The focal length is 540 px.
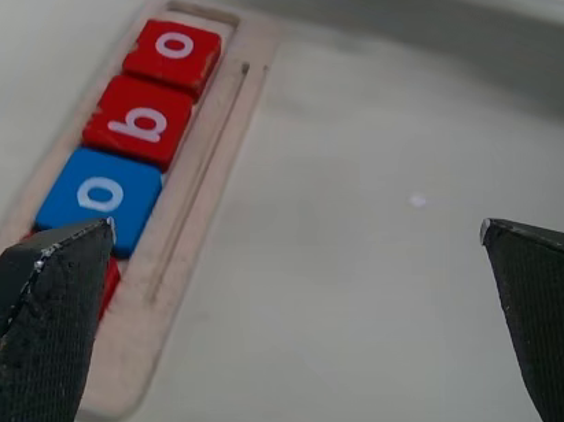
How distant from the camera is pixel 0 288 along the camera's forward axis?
0.067 m

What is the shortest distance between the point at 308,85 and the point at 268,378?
0.116 metres

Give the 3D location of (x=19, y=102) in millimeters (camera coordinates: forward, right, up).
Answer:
(190, -95, 40)

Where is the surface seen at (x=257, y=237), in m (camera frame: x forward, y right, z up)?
(0.174, -0.008, -0.009)

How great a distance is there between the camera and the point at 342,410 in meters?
0.148

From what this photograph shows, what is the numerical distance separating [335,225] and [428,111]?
0.223 feet

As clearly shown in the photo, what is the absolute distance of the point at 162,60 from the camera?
198mm

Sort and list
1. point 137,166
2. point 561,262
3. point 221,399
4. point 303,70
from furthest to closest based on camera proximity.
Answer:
point 303,70
point 137,166
point 221,399
point 561,262

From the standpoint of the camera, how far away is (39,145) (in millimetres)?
181

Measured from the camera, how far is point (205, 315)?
15.7cm

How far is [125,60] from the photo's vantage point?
0.194 m

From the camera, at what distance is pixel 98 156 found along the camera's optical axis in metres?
0.172

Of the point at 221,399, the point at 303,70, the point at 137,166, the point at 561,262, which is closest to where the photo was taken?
the point at 561,262

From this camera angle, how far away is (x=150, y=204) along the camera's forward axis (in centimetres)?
16.7

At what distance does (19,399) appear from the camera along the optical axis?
6.4cm

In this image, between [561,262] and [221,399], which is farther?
[221,399]

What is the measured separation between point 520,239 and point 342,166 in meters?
0.106

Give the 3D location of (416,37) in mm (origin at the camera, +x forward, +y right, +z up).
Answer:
(236, 58, 75)

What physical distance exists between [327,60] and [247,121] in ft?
0.159

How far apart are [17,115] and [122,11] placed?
2.64 inches

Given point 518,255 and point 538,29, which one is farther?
point 538,29

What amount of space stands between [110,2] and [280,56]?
7.7 centimetres

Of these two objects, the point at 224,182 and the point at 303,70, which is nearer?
the point at 224,182
